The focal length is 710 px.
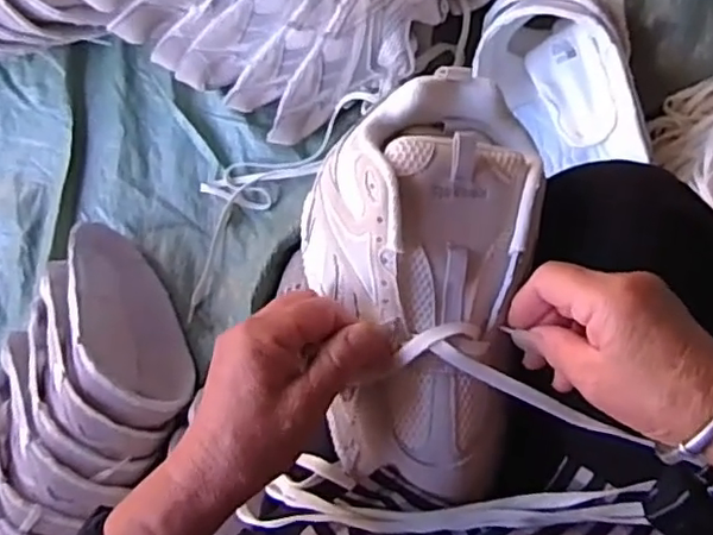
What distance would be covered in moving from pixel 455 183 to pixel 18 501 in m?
0.614

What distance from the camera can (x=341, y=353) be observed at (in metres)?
0.364

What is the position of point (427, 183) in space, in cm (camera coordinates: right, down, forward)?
(3.7, -4.3, 36.0)

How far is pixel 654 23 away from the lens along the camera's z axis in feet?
2.532

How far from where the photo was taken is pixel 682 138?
74.6 centimetres

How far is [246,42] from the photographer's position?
76.7cm

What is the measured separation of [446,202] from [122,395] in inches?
19.96

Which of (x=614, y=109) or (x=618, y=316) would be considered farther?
(x=614, y=109)

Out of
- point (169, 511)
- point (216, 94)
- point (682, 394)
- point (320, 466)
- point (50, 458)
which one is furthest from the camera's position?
point (216, 94)

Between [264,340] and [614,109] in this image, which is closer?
[264,340]

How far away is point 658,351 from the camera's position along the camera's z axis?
1.019ft

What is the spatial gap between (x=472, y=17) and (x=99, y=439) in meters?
0.597

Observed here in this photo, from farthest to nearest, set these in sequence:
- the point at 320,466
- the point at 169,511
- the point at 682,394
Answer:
the point at 320,466, the point at 169,511, the point at 682,394

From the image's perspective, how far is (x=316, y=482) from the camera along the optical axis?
16.73 inches

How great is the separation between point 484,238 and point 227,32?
0.493m

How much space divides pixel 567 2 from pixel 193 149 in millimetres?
465

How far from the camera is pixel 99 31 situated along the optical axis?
82.6 centimetres

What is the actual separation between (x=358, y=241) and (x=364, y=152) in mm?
47

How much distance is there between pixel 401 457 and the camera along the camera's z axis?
0.386 meters

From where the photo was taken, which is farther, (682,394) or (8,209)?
(8,209)

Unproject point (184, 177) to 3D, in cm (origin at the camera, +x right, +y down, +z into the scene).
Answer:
(-20.6, -10.8, 89.1)

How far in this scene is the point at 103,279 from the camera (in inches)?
34.16

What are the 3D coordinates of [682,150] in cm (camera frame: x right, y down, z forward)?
(35.6, -12.8, 74.5)
